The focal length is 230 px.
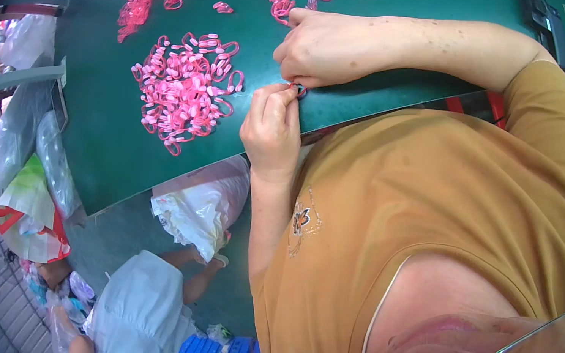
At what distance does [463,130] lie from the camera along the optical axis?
0.18 m

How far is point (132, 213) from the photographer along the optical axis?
5.573 feet

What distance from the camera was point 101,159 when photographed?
0.46 metres

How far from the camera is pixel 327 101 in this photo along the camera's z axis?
0.32 m

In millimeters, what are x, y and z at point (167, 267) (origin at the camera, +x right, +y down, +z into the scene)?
(-505, 381, 862)

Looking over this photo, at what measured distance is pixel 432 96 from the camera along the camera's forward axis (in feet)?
0.89

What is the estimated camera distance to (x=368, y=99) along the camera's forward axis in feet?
0.98

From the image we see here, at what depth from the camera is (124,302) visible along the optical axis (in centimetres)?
66.7

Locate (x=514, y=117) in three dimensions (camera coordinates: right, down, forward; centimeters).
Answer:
(23.2, -6.4, 14.1)

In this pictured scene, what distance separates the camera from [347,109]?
0.31 m

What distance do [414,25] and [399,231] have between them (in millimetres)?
196

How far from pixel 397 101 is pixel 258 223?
281mm

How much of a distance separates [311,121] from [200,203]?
2.140 feet

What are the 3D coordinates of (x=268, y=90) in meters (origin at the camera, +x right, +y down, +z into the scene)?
(-0.018, -0.100, 0.261)

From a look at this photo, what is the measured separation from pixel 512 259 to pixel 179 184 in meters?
0.92

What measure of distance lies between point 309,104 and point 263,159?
0.11m

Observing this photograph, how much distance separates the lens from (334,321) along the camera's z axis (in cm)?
16.4
